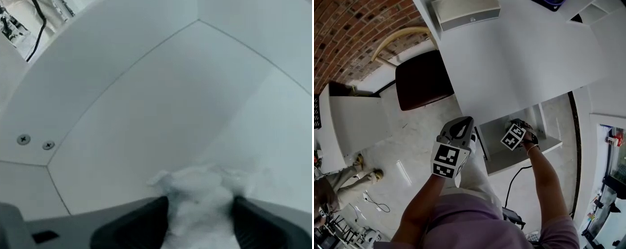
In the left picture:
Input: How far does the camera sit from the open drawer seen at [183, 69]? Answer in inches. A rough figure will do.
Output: 5 inches
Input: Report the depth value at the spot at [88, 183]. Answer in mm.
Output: 139 millimetres
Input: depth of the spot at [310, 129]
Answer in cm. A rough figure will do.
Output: 7 centimetres
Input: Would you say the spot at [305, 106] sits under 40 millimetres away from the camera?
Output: Nope
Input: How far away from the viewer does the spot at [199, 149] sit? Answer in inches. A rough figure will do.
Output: 4 inches
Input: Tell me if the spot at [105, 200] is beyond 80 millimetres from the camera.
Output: Yep
